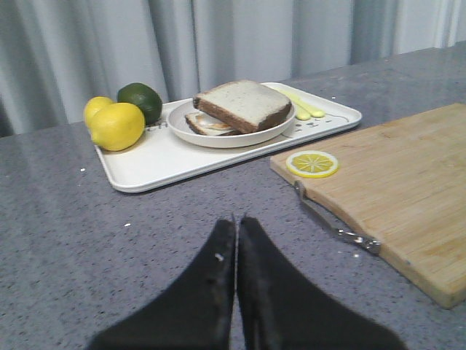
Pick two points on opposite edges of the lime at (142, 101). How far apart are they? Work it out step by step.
Real size ≈ 7.6 cm
Edges: (124, 86), (160, 116)
Size in pixels = √((160 − 124)² + (116 − 86)²) = 47 px
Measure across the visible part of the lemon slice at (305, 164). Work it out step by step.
Real size ≈ 5.9 cm
Edges: (285, 164), (338, 164)
Size in pixels = 338 − 285 = 53 px
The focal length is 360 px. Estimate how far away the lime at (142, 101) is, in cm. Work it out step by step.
Distance = focal length × real size / size in pixels = 360 × 7.6 / 47 = 58.2 cm
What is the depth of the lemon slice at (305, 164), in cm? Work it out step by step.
Distance = focal length × real size / size in pixels = 360 × 5.9 / 53 = 40.1 cm
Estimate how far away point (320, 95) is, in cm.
68.0
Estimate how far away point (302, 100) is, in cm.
64.6
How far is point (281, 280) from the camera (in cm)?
7.8
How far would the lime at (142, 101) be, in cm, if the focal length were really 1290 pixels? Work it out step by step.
Distance = focal length × real size / size in pixels = 1290 × 7.6 / 47 = 208.6 cm
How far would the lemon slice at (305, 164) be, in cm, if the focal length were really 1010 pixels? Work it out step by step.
Distance = focal length × real size / size in pixels = 1010 × 5.9 / 53 = 112.4 cm
